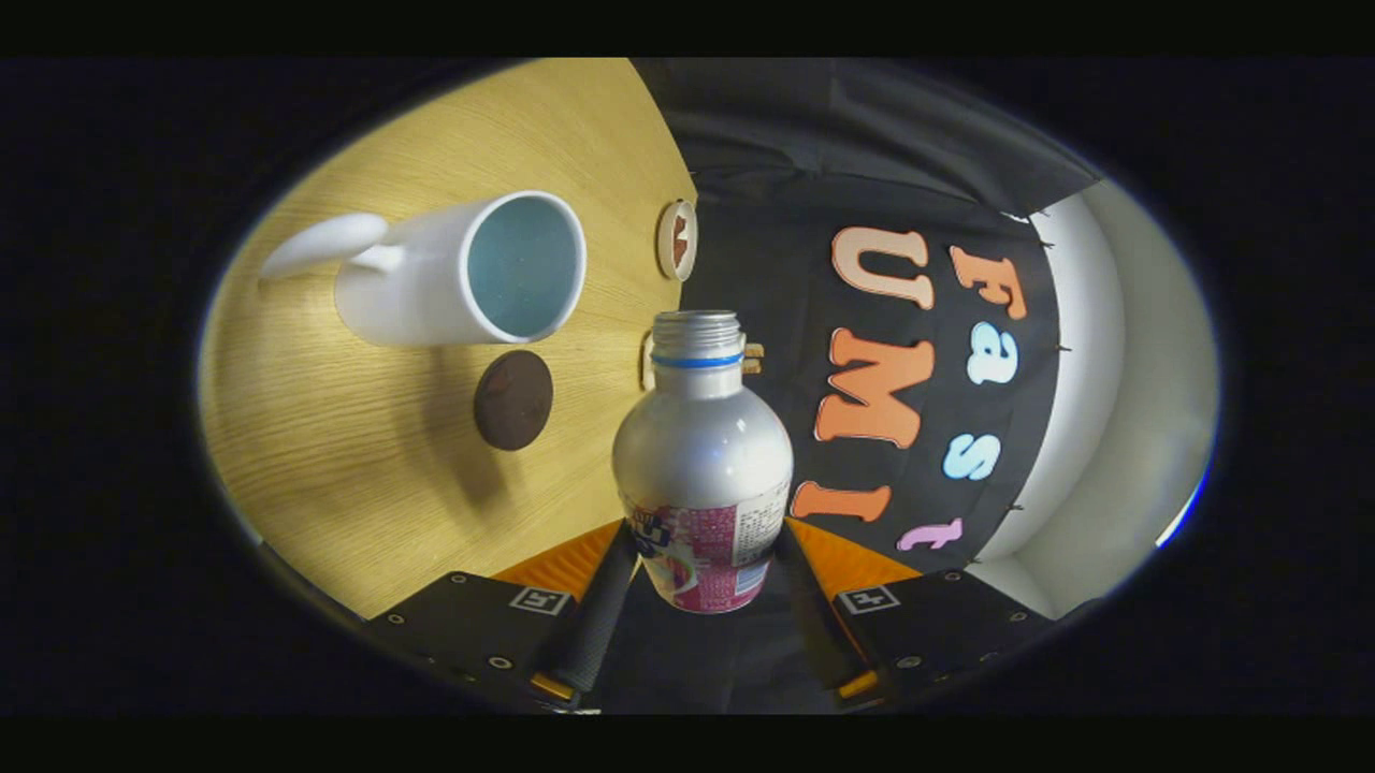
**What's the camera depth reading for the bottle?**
10.3 centimetres

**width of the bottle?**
6.2 centimetres

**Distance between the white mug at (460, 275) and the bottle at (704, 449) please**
10.0 centimetres

